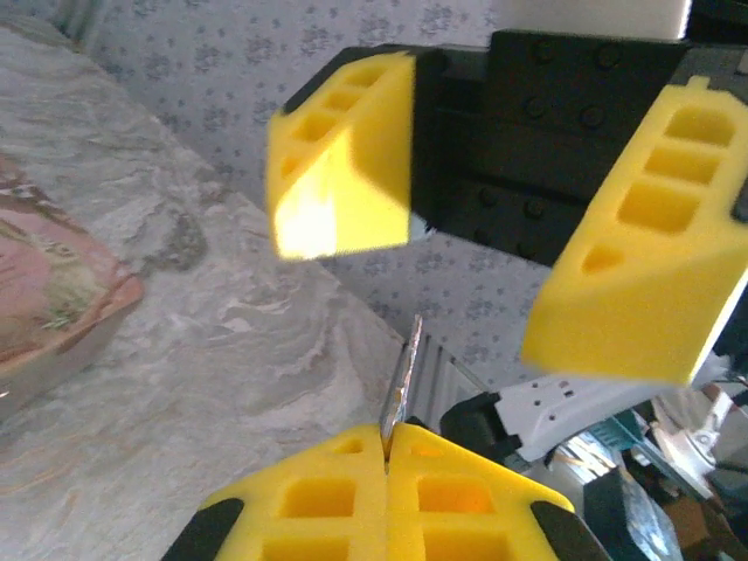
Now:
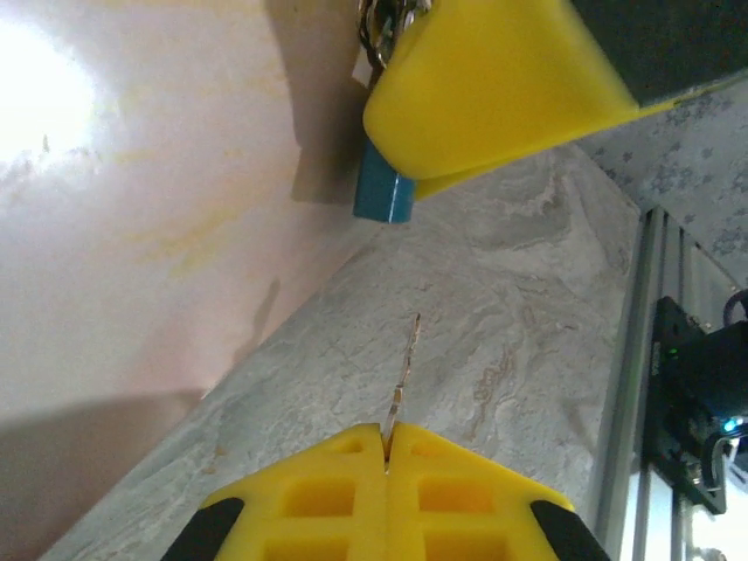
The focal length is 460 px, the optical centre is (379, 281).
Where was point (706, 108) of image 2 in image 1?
[439, 263]
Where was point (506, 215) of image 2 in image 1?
[275, 378]
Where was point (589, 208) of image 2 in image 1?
[355, 350]
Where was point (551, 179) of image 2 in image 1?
[322, 332]
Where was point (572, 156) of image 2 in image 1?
[345, 304]
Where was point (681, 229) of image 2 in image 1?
[440, 347]
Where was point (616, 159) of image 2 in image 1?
[387, 297]
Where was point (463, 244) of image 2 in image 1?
[232, 416]
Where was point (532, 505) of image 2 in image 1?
on the gripper
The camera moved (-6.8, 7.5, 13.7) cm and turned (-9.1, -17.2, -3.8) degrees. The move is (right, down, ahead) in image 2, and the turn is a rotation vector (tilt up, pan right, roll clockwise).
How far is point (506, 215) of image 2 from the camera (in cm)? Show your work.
In image 1: (275, 378)
Lens distortion: small
With the camera's turn undone = (275, 378) rotated by (9.1, 17.2, 3.8) degrees = (412, 299)
Parallax in x = 412 - 506 = -94 px
Pixels from centre = 412 - 379 = 33 px
Depth = (focal length · move right - pixels from centre · move ahead) / parallax = (460 · (-6.8) - 33 · 13.7) / (-94) = (-3128 - 452.1) / (-94) = -3580.1 / (-94) = 38.1 cm
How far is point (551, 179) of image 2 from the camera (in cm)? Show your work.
In image 1: (322, 332)
Lens distortion: small
With the camera's turn undone = (322, 332) rotated by (9.1, 17.2, 3.8) degrees = (461, 259)
Parallax in x = 461 - 551 = -90 px
Pixels from centre = 461 - 379 = 82 px
Depth = (focal length · move right - pixels from centre · move ahead) / parallax = (460 · (-6.8) - 82 · 13.7) / (-90) = (-3128 - 1123.4) / (-90) = -4251.4 / (-90) = 47.2 cm
